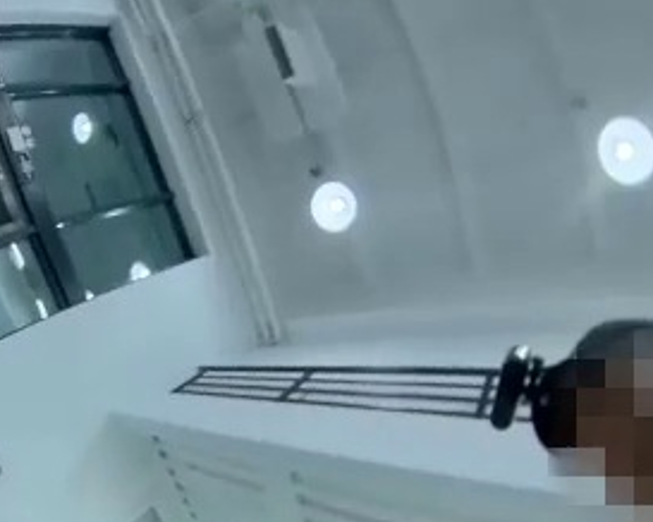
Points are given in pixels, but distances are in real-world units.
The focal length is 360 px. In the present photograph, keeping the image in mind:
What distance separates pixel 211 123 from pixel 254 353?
9.123 ft

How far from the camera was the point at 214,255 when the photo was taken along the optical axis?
408.0 cm

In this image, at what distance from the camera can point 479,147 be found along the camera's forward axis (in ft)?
12.773

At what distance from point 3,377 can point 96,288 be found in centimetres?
134.8

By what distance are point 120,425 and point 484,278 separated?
390.4 cm

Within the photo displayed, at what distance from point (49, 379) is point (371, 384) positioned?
2458 millimetres

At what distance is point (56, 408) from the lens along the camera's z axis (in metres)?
2.081

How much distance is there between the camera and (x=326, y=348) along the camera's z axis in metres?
3.566

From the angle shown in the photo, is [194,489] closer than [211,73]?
Yes

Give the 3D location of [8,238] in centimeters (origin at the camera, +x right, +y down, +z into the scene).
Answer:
(-258.4, -41.5, 238.6)

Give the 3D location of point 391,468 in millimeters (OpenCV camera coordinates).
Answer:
(316, 822, 1383)

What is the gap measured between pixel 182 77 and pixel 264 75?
2.848ft

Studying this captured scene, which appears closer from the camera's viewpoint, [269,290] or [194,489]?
[194,489]

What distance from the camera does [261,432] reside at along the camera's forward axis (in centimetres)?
180.8

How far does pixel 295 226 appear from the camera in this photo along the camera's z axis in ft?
14.738

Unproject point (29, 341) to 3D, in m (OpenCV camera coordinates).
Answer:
(-2.203, 0.459, 2.088)

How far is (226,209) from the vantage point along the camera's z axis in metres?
4.080

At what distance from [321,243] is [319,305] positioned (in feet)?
2.388

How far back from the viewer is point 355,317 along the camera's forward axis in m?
3.832

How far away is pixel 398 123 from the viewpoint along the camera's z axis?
13.327 ft

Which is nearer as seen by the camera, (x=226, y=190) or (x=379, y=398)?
(x=379, y=398)
